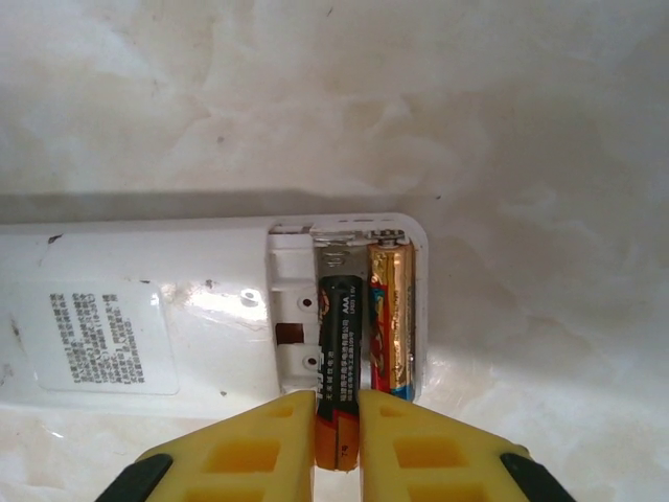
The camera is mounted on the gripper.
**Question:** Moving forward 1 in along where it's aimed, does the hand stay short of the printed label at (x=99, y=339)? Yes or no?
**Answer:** No

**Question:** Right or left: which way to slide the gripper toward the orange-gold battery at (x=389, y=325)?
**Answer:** Right

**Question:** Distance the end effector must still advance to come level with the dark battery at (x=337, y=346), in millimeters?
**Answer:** 6 mm

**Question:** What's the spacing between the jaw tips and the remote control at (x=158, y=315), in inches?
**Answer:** 1.9 in

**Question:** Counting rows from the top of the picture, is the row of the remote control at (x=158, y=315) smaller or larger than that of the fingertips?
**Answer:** Smaller

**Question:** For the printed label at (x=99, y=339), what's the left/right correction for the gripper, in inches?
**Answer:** Left by 2.4 in

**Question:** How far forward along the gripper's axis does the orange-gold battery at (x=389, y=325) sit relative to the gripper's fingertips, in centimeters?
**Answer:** 0.9 cm

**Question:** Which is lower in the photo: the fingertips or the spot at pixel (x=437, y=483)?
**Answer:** The spot at pixel (x=437, y=483)

